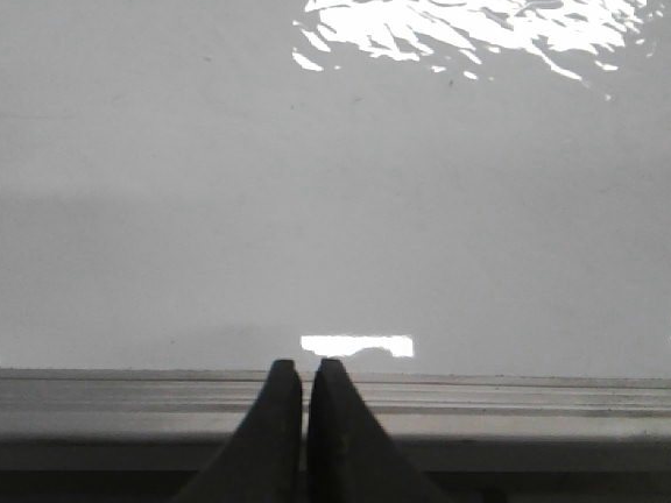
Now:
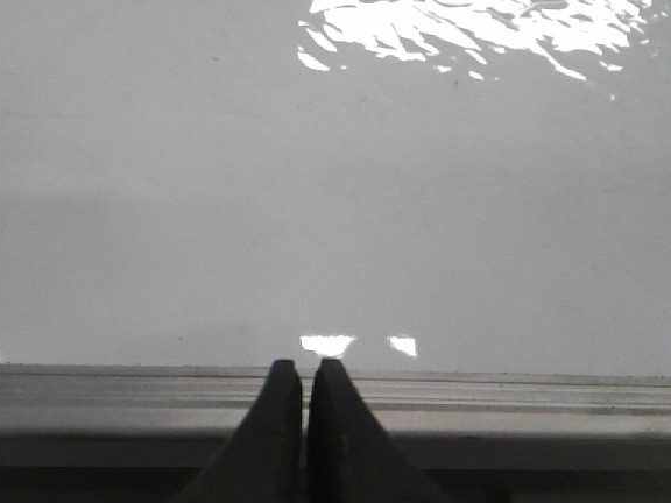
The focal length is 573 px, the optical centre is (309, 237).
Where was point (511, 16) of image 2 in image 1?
[506, 16]
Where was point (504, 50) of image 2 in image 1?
[499, 50]
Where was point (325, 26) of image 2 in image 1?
[319, 26]
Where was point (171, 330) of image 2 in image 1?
[164, 333]
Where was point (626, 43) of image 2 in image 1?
[621, 43]
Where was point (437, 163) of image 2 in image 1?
[432, 164]
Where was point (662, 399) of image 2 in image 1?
[659, 401]
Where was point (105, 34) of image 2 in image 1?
[96, 34]
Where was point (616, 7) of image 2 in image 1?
[612, 7]
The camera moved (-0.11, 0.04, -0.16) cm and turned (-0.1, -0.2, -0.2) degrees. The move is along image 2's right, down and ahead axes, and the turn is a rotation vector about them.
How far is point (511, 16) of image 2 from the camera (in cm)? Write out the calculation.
In image 1: (506, 16)
Lens distortion: small
Corrected for the turn = (506, 16) rotated by (0.1, 0.2, 0.2) degrees = (509, 15)
Shift in x = 509 - 511 = -2 px, too small to triangulate
Depth ≈ 19.1 cm
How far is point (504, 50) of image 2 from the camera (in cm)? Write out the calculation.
In image 1: (499, 50)
Lens distortion: small
Corrected for the turn = (499, 50) rotated by (0.1, 0.2, 0.2) degrees = (502, 49)
Shift in x = 502 - 504 = -2 px, too small to triangulate
Depth ≈ 18.9 cm
